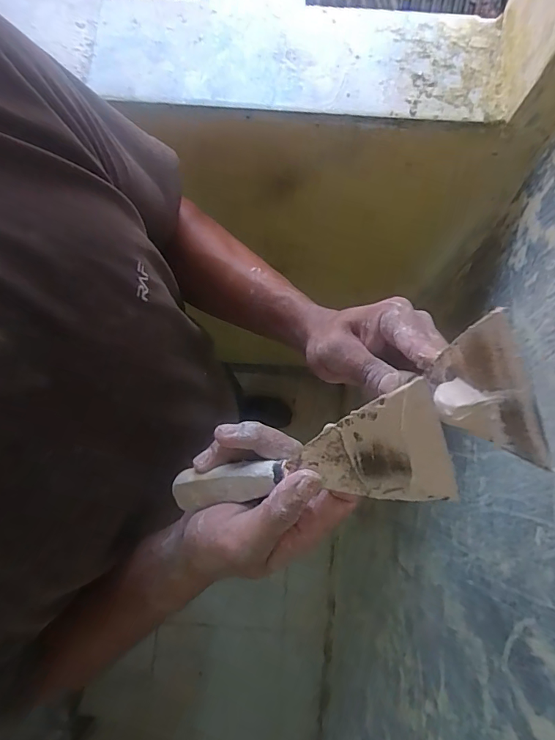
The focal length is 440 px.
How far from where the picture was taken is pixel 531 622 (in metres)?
0.386

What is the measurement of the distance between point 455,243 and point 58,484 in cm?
57.4

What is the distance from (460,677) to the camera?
0.502 meters

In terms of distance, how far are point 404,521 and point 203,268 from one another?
57.7cm

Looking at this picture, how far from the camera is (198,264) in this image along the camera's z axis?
16.14 inches

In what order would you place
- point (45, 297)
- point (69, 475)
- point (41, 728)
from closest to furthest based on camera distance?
point (45, 297)
point (69, 475)
point (41, 728)

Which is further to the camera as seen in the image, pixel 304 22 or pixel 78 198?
pixel 304 22

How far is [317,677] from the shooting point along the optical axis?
1.278 meters

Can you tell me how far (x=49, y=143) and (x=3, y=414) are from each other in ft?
0.477

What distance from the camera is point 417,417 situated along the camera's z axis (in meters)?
0.228

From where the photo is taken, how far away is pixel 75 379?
0.811ft

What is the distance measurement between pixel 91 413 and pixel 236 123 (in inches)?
13.48

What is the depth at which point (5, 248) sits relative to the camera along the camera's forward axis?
209 millimetres

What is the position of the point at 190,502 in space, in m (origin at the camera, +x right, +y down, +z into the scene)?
(-0.056, 0.085, 0.279)

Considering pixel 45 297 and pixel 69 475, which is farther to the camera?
pixel 69 475

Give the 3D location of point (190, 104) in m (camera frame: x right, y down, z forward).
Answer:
(-0.085, -0.260, 0.427)

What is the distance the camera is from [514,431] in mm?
201

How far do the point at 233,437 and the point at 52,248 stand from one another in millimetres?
142

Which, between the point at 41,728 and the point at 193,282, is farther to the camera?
the point at 41,728

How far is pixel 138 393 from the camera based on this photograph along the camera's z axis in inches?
11.70

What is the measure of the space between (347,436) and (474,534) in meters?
0.361

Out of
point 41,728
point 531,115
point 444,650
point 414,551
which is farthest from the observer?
point 41,728

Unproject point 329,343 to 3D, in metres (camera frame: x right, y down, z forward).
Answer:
(0.035, -0.018, 0.298)
